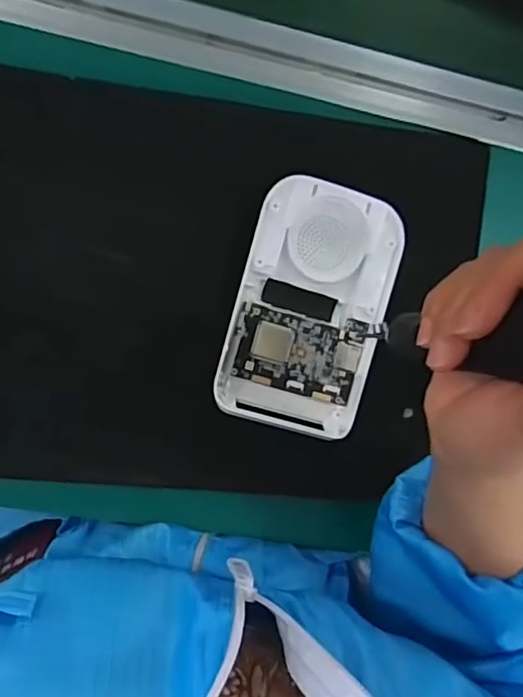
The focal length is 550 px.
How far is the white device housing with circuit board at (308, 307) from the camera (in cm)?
36.7
